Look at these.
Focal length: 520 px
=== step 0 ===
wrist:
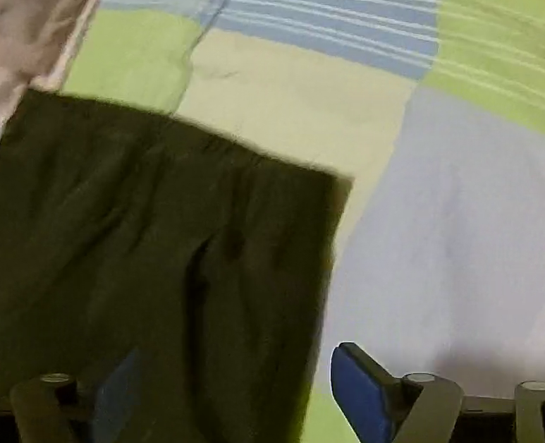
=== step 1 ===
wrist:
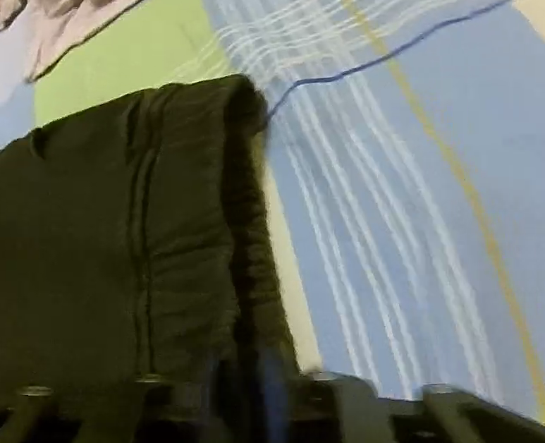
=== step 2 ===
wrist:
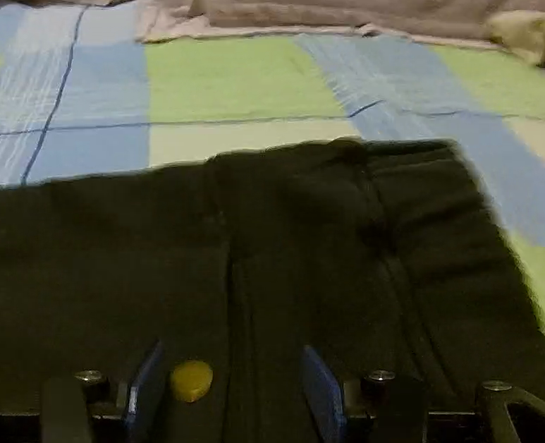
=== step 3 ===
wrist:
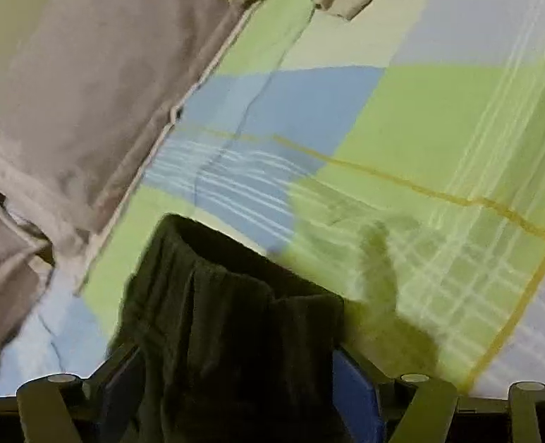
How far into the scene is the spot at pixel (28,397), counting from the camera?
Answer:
about 8.2cm
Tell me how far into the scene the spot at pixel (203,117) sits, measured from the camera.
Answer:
about 52.7cm
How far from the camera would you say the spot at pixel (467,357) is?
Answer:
about 16.3cm
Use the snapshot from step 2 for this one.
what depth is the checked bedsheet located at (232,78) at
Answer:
about 40.5cm
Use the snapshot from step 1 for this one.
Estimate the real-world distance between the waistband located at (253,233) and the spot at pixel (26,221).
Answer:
about 13.0cm
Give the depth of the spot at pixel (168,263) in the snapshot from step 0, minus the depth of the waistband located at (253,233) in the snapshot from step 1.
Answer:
7.0cm
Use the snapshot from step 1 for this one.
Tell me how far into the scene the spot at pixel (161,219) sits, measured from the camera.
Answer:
about 22.6cm
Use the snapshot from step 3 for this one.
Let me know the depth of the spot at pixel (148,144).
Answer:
about 59.8cm
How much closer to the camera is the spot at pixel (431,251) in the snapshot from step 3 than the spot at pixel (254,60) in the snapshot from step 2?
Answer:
23.6cm
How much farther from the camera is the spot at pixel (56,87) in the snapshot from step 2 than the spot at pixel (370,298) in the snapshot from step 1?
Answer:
19.8cm
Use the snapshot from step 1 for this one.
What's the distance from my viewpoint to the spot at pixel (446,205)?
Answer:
about 19.0cm
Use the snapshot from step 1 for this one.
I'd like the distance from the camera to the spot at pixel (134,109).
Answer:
about 26.4cm
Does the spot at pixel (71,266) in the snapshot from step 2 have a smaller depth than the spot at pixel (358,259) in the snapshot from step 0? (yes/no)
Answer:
yes
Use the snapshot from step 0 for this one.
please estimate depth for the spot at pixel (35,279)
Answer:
about 36.2cm
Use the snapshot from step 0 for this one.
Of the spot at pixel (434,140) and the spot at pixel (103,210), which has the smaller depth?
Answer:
the spot at pixel (434,140)
